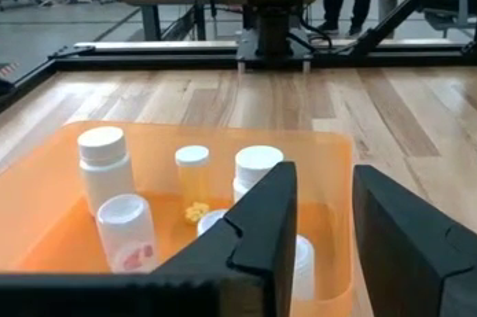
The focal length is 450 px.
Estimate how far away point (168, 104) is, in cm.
62.5
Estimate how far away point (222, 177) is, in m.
0.416
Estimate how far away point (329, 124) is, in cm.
56.4
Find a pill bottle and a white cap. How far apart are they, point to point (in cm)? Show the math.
Pill bottle: pixel (193, 155), depth: about 35.8 cm
White cap: pixel (101, 142), depth: about 36.1 cm
Gap across the image: about 7.7 cm
Depth gap = 36.1 - 35.8 = 0.3 cm
Distance = sqrt(gap across the image^2 + depth gap^2) = sqrt(7.7^2 + 0.3^2) = 7.7 cm
